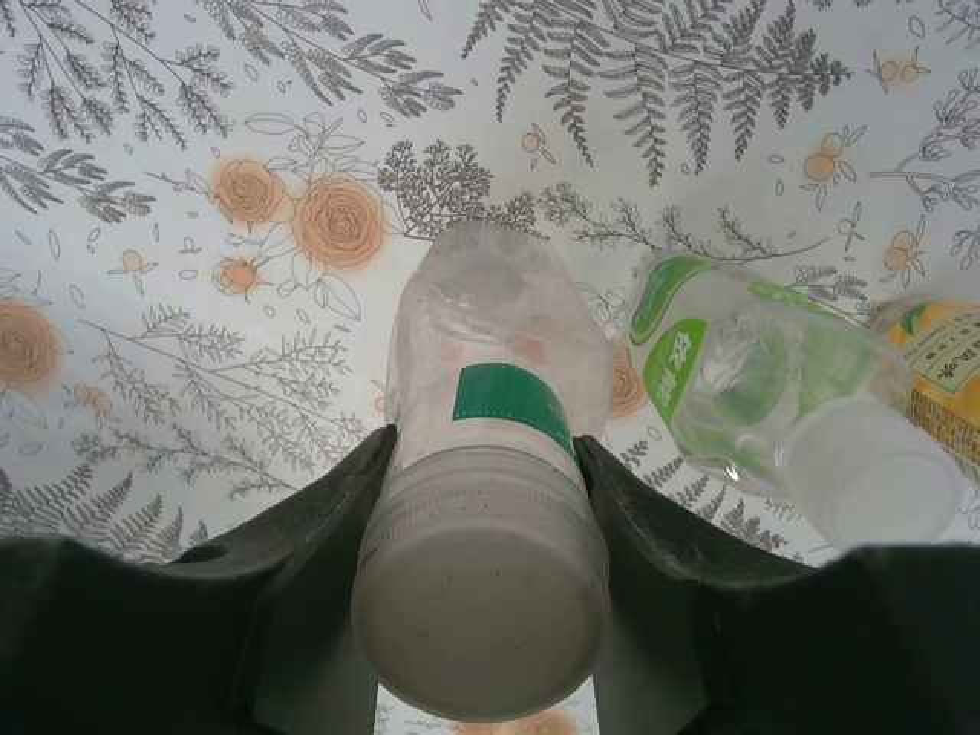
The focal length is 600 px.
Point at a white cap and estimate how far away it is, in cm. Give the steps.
Position in the image: (868, 478)
Opposite edges: (818, 530), (920, 428)
Size in pixels = sqrt((920 - 818)^2 + (530 - 428)^2) = 144 px
Real size ≈ 3.2 cm
Depth = focal length * real size / size in pixels = 600 * 3.2 / 144 = 13.3 cm
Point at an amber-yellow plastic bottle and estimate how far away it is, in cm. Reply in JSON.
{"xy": [937, 329], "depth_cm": 24.4}
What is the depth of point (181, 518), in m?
0.321
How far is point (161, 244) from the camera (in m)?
0.271
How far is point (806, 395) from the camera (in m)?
0.153
